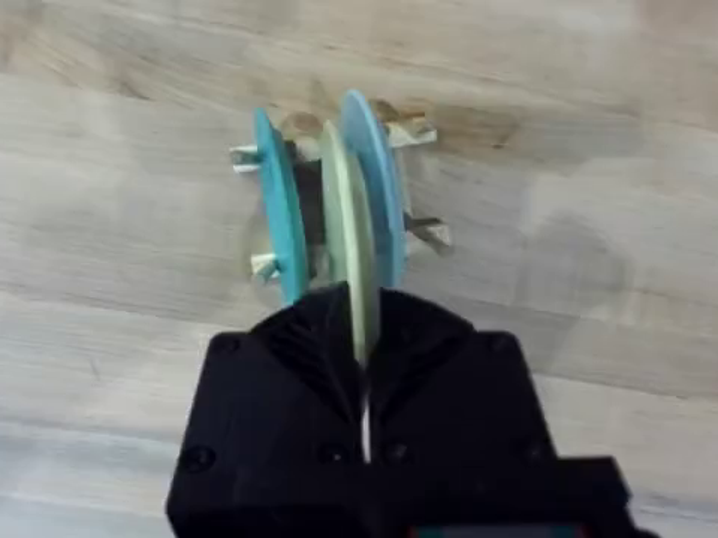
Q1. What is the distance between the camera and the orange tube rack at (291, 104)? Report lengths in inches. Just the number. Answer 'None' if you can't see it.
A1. None

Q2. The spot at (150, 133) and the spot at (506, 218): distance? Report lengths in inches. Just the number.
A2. 9.2

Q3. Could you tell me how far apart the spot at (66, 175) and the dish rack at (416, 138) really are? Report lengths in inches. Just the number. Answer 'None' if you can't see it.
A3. 8.6

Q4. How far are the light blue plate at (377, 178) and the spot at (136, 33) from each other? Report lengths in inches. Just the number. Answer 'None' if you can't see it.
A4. 7.9

